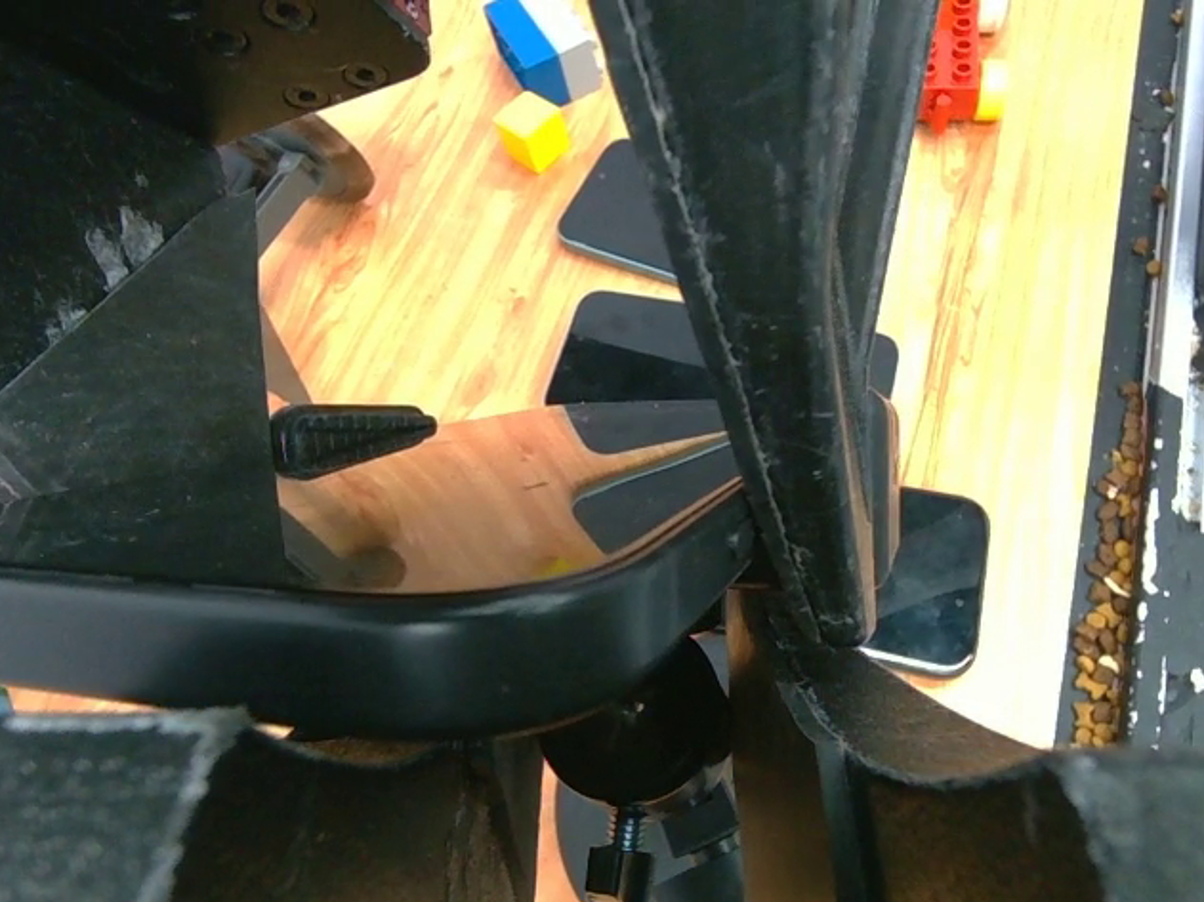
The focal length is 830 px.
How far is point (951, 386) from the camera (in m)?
0.347
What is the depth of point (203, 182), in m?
0.121
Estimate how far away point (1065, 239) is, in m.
0.371
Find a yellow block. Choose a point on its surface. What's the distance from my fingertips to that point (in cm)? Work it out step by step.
Where the fingertips would meet: at (648, 562), depth ≈ 14.9 cm
Yellow block: at (531, 124), depth ≈ 41.7 cm
Ahead = object depth − fingertip depth = 41.7 − 14.9 = 26.8 cm
Right of the fingertips ≈ -6.2 cm
Down from the fingertips ≈ -19.0 cm
Total distance = √(ahead² + right² + down²) = √(26.8² + (-6.2)² + (-19.0)²) = 33.4 cm
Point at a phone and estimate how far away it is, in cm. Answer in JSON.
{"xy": [609, 227], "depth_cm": 40.1}
